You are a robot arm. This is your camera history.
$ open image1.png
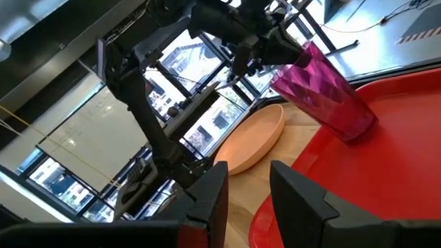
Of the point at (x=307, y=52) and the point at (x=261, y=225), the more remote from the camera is the point at (x=261, y=225).
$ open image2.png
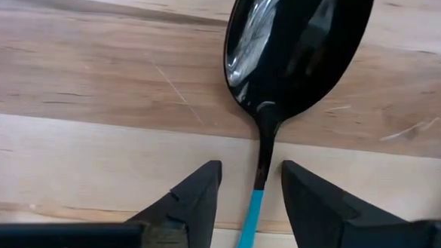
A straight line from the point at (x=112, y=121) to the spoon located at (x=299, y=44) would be 3 inches long.
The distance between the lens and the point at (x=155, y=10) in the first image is 17 inches.
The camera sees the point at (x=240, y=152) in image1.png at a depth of 28 inches.
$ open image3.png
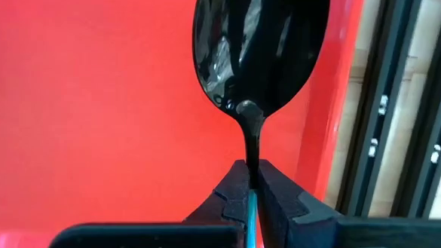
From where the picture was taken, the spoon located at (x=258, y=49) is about 3 inches away.
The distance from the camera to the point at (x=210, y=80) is 3 inches.
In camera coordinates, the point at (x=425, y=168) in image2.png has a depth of 4 inches.
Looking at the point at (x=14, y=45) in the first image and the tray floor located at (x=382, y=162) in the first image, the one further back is the point at (x=14, y=45) in the first image.
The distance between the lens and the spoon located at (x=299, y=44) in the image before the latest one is 3 inches.
